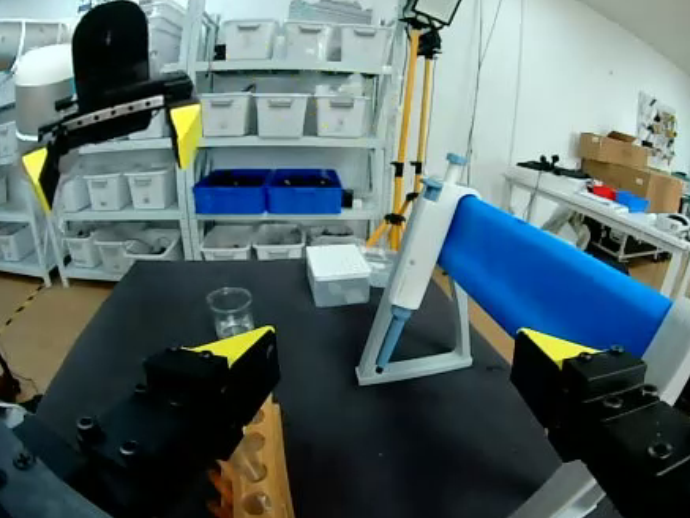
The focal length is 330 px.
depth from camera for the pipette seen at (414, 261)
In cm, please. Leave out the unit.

28.6

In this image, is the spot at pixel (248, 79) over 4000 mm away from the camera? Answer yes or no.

no

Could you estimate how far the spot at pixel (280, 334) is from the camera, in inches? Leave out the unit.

20.6

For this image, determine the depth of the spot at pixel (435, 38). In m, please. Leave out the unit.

1.542

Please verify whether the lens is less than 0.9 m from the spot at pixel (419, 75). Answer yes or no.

no

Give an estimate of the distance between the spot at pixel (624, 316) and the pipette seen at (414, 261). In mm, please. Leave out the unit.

188

